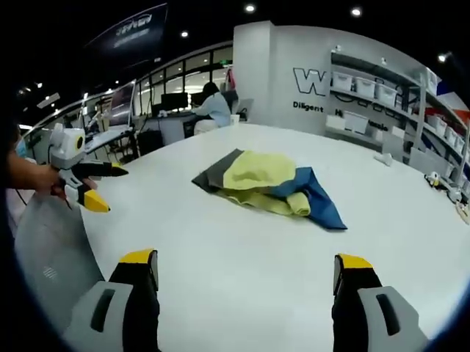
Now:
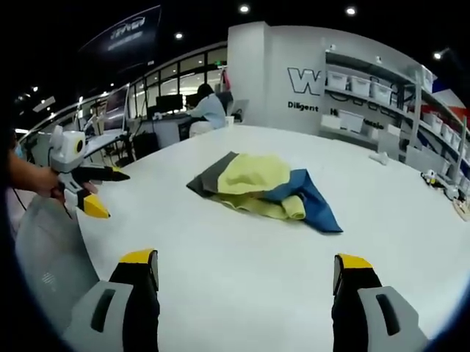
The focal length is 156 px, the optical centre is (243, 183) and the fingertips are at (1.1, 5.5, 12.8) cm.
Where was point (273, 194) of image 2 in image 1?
[279, 190]
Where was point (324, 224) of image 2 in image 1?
[329, 221]
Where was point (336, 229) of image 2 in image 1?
[341, 226]
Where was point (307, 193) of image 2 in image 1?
[312, 190]
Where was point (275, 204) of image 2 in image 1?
[280, 200]
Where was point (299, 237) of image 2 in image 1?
[304, 233]
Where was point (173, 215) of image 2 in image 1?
[177, 210]
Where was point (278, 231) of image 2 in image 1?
[283, 227]
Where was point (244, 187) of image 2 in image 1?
[250, 183]
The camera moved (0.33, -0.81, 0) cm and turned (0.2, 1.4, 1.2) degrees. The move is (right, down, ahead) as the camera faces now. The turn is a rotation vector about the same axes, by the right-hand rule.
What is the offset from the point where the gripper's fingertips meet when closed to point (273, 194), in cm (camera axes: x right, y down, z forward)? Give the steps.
In image 1: (279, 190)
Lens distortion: small
Corrected for the turn = (279, 190) rotated by (-0.2, -1.4, -1.2) degrees = (275, 190)
Disparity in y = 190 − 194 = -4 px, too small to triangulate
Depth by eye ≈ 30.8 cm
Right of the camera = (x − centre x) × depth / focal length = (273 − 243) × 30.8 / 156 = 5.9 cm
Down from the camera = (y − centre y) × depth / focal length = (194 − 183) × 30.8 / 156 = 2.2 cm
Offset = (right, down, depth) − fingertips = (5.9, 2.2, 30.8) − (1.1, 5.5, 12.8) = (4.8, -3.3, 18.0) cm
Would closing now pinch that exact spot? no
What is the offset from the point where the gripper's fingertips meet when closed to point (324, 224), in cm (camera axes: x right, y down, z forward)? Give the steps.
In image 1: (329, 221)
Lens distortion: too large to triangulate
Depth by eye ≈ 26.3 cm
Right of the camera ≈ 15.6 cm
Down from the camera ≈ 7.9 cm
Offset = (right, down, depth) − fingertips = (15.6, 7.9, 26.3) − (1.1, 5.5, 12.8) = (14.5, 2.4, 13.5) cm
Would closing now pinch that exact spot? no
